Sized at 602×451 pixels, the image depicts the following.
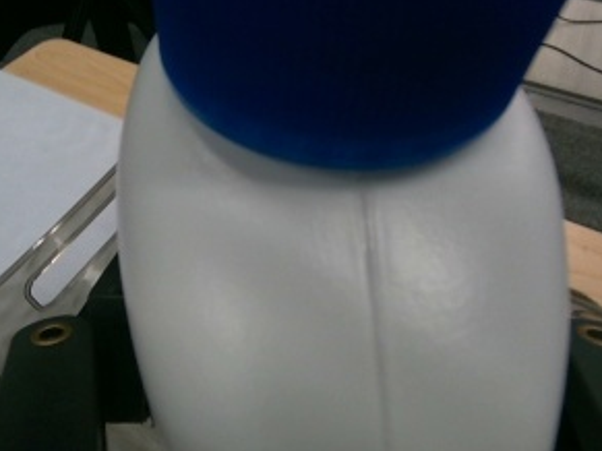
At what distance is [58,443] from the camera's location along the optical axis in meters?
0.053

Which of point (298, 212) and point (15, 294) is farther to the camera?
point (15, 294)

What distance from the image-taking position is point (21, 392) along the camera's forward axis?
0.059 metres

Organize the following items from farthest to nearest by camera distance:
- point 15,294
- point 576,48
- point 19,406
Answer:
1. point 576,48
2. point 15,294
3. point 19,406

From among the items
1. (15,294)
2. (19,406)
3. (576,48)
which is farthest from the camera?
(576,48)

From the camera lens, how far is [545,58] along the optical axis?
158.0cm

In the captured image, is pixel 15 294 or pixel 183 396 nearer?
pixel 183 396

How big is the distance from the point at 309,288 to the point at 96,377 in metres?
0.034

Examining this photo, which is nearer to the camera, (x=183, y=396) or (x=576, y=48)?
(x=183, y=396)

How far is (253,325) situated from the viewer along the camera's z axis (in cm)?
6.2

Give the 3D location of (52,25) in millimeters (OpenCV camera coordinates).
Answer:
(-819, -661, 1396)

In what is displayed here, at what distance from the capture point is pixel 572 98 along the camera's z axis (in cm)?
146.4

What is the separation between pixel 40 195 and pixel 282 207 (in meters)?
0.317

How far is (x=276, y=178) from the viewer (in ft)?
0.230

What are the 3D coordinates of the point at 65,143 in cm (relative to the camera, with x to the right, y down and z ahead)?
(-19.5, -6.8, 35.2)

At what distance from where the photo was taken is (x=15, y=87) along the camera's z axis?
39.0cm

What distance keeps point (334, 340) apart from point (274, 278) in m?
0.012

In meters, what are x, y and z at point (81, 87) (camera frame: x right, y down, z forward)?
(-0.215, -0.135, 0.418)

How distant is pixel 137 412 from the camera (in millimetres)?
77

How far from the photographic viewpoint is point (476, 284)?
0.066 m

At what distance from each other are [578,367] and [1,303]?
0.220 meters

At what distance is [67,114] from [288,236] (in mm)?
380

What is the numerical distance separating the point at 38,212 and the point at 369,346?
1.050ft
